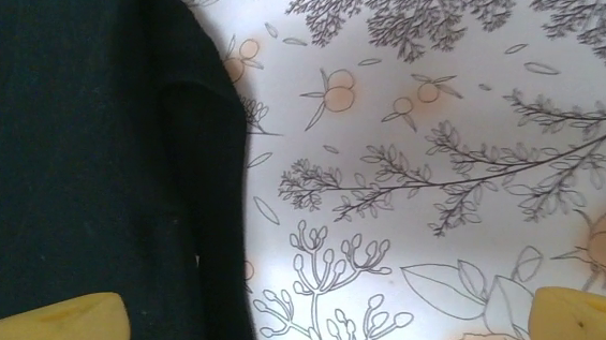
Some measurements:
Input: Please give the horizontal and the vertical move that line up the jaws with the black t-shirt located at <85, 162>.
Output: Translate 8.4 centimetres left and 0.6 centimetres up.
Input: If I'm looking through this camera, how far away is the black t-shirt located at <85, 162>?
Output: The camera is 14.5 centimetres from the black t-shirt located at <85, 162>.
